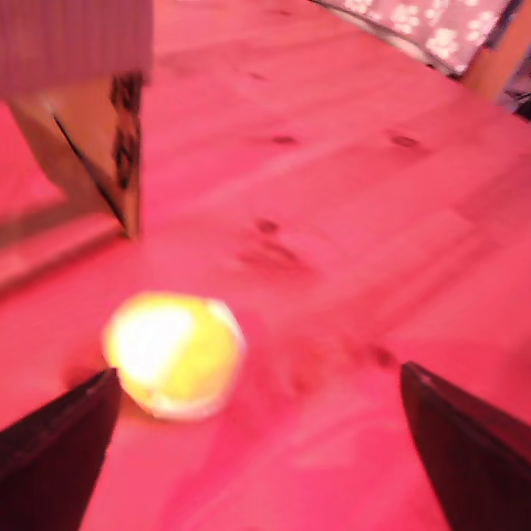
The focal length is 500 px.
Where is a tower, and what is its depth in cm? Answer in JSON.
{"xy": [3, 55], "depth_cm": 18.3}
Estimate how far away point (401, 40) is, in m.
0.610
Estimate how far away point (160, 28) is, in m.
0.520
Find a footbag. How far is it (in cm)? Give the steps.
Location: (175, 354)
Edge pixels: (103, 348), (241, 365)
Span in pixels = √((241 − 103)² + (365 − 348)²) = 139 px
Real span ≈ 6.2 cm
Depth = focal length × real span ÷ span in pixels = 500 × 6.2 ÷ 139 = 22.3 cm
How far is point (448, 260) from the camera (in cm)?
33.7
